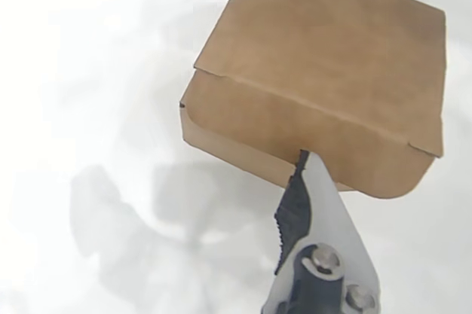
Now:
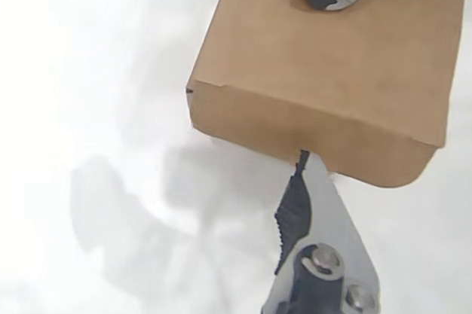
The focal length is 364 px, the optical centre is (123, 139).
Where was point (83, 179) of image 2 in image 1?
[81, 189]
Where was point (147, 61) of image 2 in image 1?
[144, 79]
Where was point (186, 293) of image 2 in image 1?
[176, 299]
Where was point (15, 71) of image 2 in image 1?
[18, 84]
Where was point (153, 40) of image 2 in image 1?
[150, 60]
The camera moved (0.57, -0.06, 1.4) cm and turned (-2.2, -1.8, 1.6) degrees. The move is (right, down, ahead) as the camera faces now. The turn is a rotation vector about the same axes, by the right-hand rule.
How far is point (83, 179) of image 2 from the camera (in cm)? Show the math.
Same point in image 1: (81, 189)
Lens distortion: small
Without the rotation = (81, 189) rotated by (2.2, 1.8, -1.6) degrees = (94, 176)
Disparity in x = 94 - 83 = 11 px
Pixels from centre = 94 - 123 = -29 px
Depth = (focal length * move right - pixels from centre * move ahead) / disparity = (364 * 0.57 - (-29) * 1.4) / 11 = (207.48 - (-40.6)) / 11 = 248.08 / 11 = 22.6 cm
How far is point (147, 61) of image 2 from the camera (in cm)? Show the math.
Same point in image 1: (144, 79)
Lens distortion: small
Without the rotation = (144, 79) rotated by (2.2, 1.8, -1.6) degrees = (154, 64)
Disparity in x = 154 - 147 = 7 px, too small to triangulate
Depth ≈ 23.2 cm
